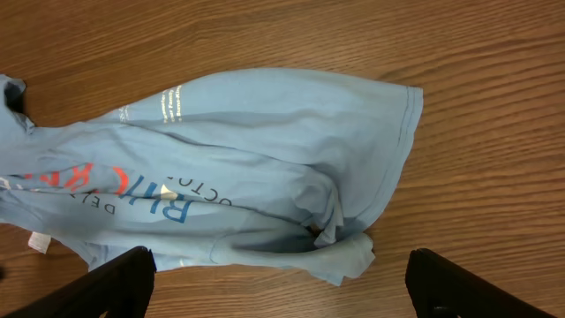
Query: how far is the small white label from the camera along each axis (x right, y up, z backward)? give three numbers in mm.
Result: -304, -104, -359
